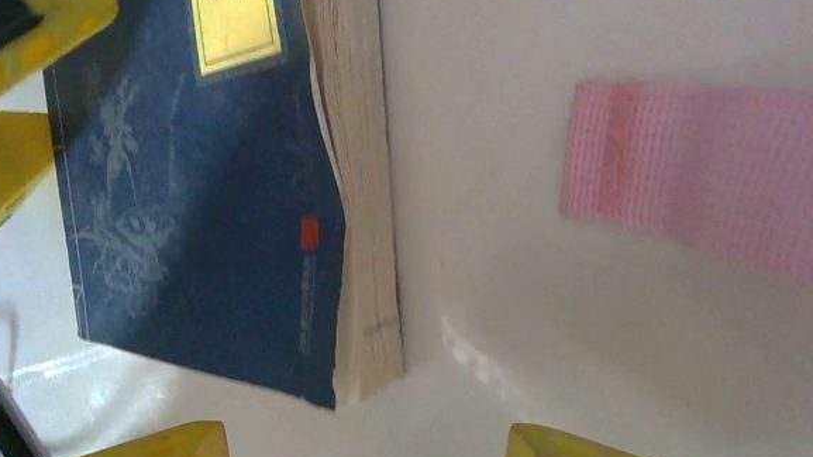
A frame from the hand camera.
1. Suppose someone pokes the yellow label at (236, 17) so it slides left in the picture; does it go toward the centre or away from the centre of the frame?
away from the centre
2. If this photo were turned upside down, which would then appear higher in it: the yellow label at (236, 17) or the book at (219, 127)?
the book
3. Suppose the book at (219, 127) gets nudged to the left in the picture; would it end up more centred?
no
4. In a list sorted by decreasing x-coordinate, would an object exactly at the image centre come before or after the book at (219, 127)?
before
